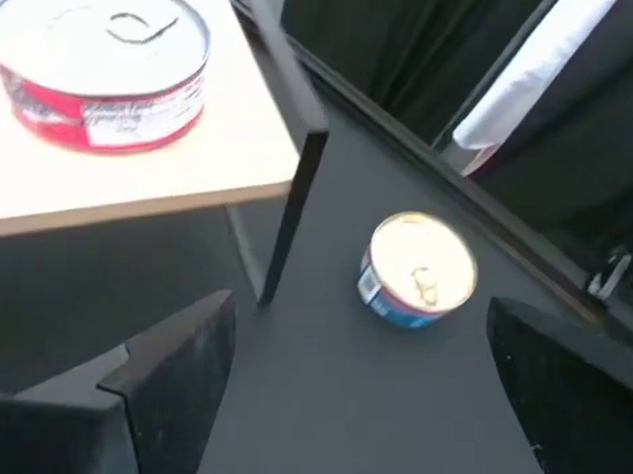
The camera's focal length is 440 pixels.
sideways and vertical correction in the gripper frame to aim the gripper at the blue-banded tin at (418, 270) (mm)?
59 to the right, then 86 down
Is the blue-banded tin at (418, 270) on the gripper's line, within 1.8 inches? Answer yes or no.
No
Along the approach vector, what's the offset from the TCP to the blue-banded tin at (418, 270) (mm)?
204
